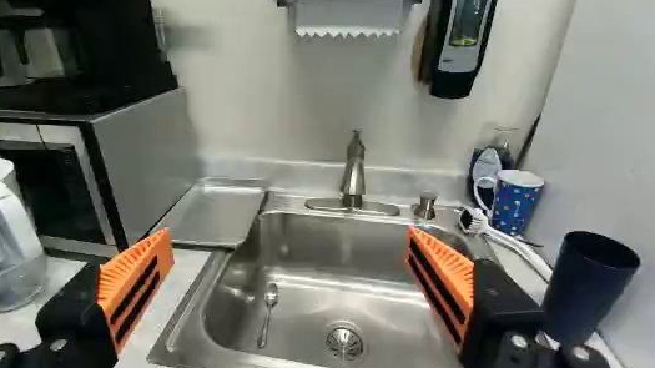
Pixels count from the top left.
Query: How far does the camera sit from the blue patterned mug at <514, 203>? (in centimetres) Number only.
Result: 67.0
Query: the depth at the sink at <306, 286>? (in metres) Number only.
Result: 0.838
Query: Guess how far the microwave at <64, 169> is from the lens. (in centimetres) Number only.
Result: 55.1
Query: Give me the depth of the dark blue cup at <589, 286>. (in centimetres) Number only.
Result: 41.3
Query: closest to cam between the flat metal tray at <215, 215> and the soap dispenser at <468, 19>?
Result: soap dispenser
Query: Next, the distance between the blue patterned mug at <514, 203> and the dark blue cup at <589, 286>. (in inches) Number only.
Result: 11.2
